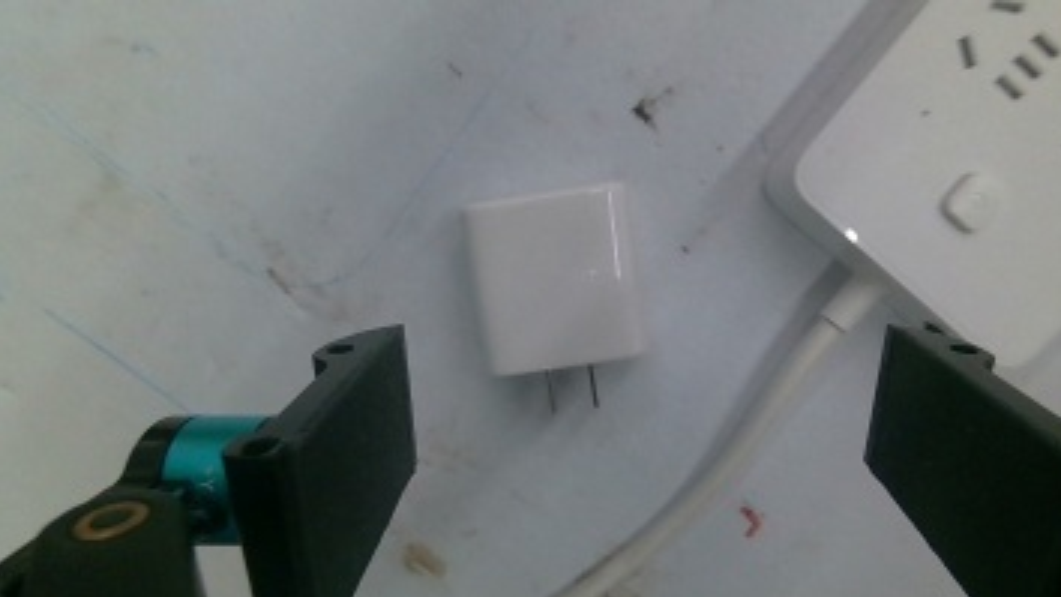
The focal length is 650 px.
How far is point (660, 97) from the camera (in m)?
0.193
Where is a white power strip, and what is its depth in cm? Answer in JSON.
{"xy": [987, 166], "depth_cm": 16.7}
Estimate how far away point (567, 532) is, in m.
0.219
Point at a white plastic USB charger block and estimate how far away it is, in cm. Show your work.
Position in the image: (549, 253)
Endpoints: (542, 196), (568, 365)
Span in the image = sqrt((568 - 542)**2 + (365 - 196)**2) = 171 px
Real span ~ 4.7 cm
Depth = focal length * real span / span in the image = 650 * 4.7 / 171 = 17.9 cm
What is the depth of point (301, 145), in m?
0.197
